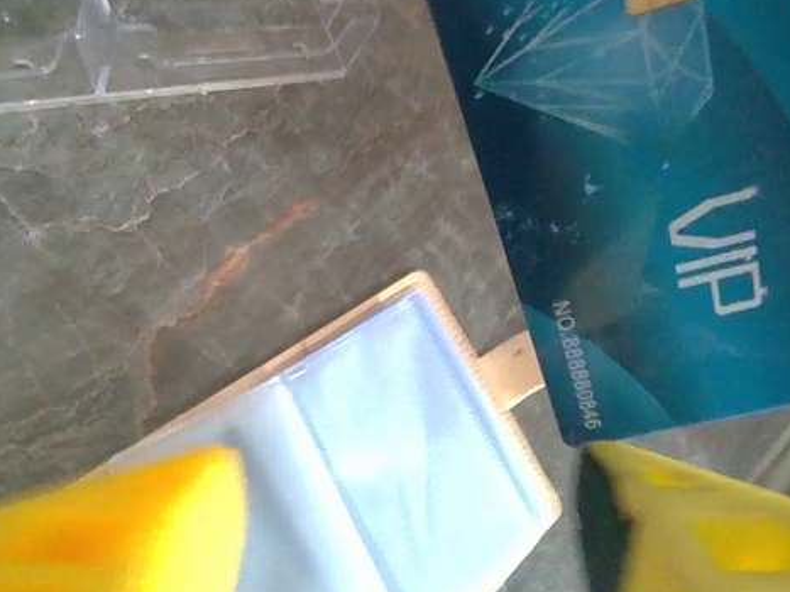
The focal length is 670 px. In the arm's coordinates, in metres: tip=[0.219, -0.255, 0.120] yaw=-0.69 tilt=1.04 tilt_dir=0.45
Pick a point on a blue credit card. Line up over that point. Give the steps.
Blue credit card: at (647, 32)
Where the gripper would land: (163, 513)
Gap right in the picture ≈ 0.004 m
Gap up in the picture ≈ 0.049 m
Picture right, in the arm's axes = (cos(yaw), sin(yaw)) = (cos(-0.69), sin(-0.69)) = (0.771, -0.637)
Picture up, in the arm's axes = (-sin(yaw), cos(yaw)) = (0.637, 0.771)
Move = gap right × picture right + gap up × picture up = 0.004 × (0.771, -0.637) + 0.049 × (0.637, 0.771) = (0.034, 0.035) m
Goal = tip + move = (0.219, -0.255) + (0.034, 0.035) = (0.253, -0.220) m
Distance to move = √(0.034² + 0.035²) = 0.049 m
Lined up before moving (within 0.02 m)? 0.049 ≥ 0.02, so no
